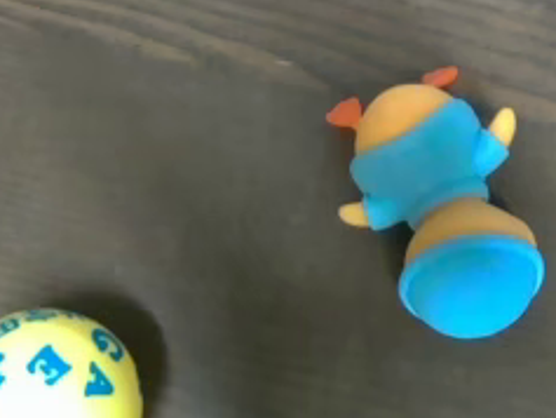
The distance between the lens and point (285, 315) is thirty-one centimetres.
The camera's distance to point (449, 45) comes out to thirty-six centimetres.
The estimated depth of point (334, 73) from the camera is thirty-five centimetres.
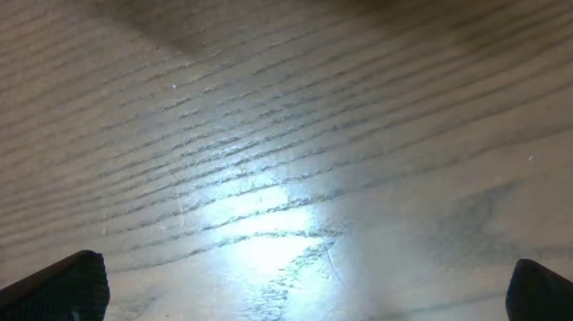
The distance between the lens and point (350, 159) is sixteen centimetres.
The camera's distance to point (30, 22) comes out to fifteen centimetres.
The estimated depth of point (390, 311) from the camera is nineteen centimetres.
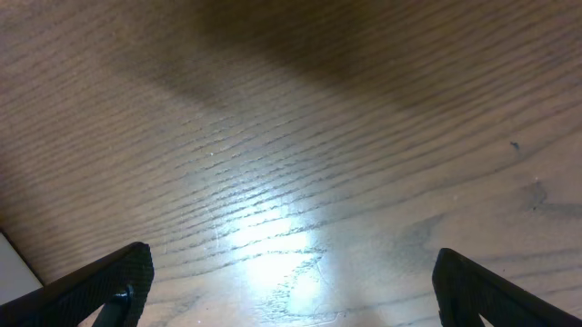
The distance between the lens and point (291, 183) is seventeen centimetres.
The camera's distance to point (380, 54) comes out to fifteen centimetres.
The estimated depth of point (99, 160) from the camera is seventeen centimetres.
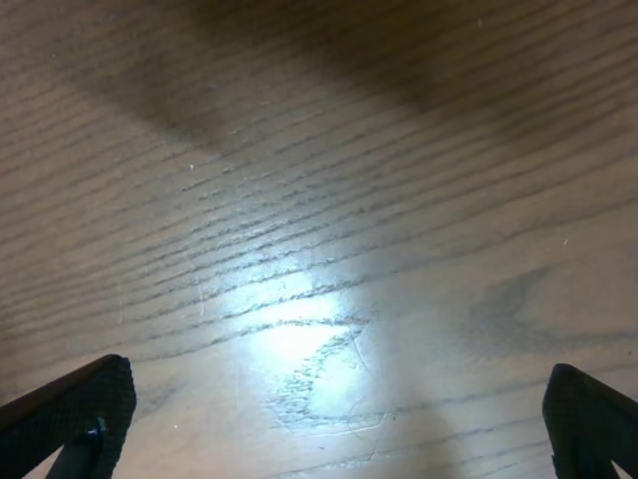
The distance between the lens and point (538, 29) is thirteen centimetres.
The camera's distance to point (453, 262) comes out to sixteen centimetres.
The estimated depth of point (44, 64) from the camera is fourteen centimetres.
